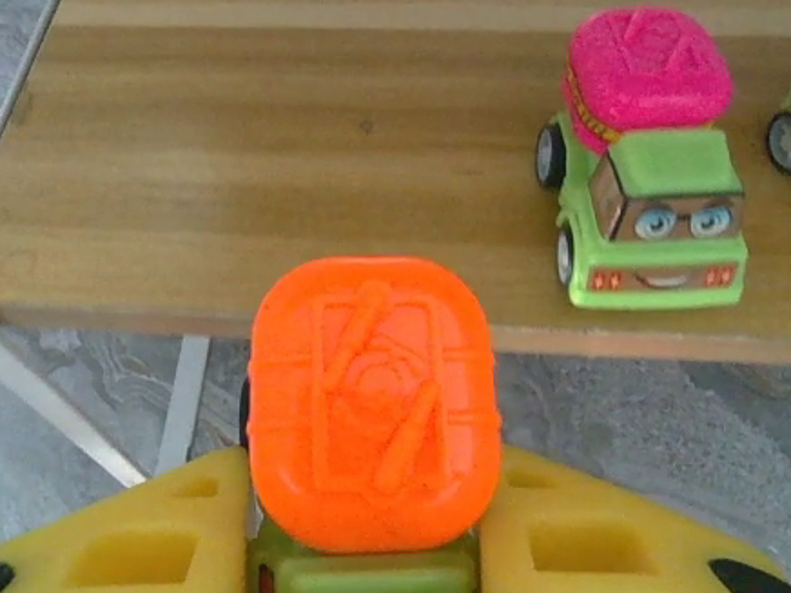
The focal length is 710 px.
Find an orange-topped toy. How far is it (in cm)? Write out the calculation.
Position in the image: (374, 423)
Edge pixels: (374, 260), (374, 552)
Size in pixels = 552 - 260 = 292 px
Real size ≈ 2.8 cm
Depth = focal length · real size / size in pixels = 710 · 2.8 / 292 = 6.8 cm
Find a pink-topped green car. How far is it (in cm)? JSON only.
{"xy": [635, 162], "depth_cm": 11.5}
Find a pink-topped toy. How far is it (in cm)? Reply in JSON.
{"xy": [648, 69], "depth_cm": 12.1}
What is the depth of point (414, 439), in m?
0.066
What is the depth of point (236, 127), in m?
0.160
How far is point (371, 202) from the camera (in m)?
0.147
